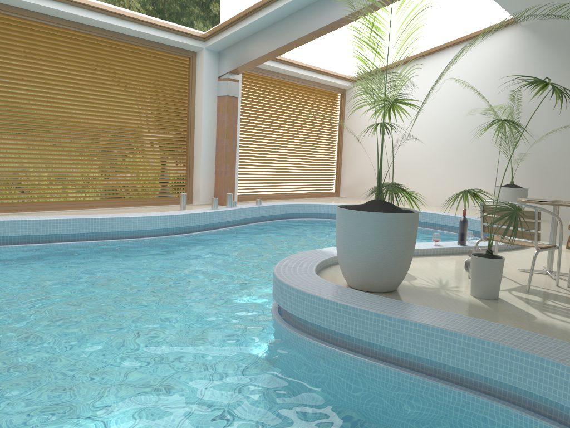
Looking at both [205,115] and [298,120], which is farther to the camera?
[298,120]

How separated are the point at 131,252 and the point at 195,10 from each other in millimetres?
16609

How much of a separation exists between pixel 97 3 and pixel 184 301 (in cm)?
573

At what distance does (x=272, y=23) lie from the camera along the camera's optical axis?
8.91 m

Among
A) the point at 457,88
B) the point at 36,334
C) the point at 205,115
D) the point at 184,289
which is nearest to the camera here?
the point at 36,334

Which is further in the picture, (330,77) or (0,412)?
(330,77)

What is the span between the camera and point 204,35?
9384mm

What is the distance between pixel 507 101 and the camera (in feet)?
36.4

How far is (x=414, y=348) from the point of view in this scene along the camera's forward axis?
9.74 ft

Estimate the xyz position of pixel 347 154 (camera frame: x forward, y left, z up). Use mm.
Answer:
(13890, -1762, 1684)

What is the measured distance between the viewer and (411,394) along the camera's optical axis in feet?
9.01

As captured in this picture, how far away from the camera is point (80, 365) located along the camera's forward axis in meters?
2.91

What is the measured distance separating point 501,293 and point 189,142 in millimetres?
7184

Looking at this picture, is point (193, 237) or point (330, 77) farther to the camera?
point (330, 77)

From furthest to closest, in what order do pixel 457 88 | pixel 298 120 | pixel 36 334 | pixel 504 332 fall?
pixel 298 120 > pixel 457 88 > pixel 36 334 > pixel 504 332

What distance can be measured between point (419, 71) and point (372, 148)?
2.28 meters

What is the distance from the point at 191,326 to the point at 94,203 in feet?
18.1

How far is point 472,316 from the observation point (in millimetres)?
3371

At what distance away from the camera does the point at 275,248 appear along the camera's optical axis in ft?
23.0

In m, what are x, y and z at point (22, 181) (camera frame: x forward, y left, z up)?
(7.75, 4.12, 0.51)

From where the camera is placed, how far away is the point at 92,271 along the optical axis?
5173 millimetres

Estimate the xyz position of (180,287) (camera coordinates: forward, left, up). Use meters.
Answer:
(4.72, 1.00, -0.70)

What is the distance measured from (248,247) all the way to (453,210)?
646 cm
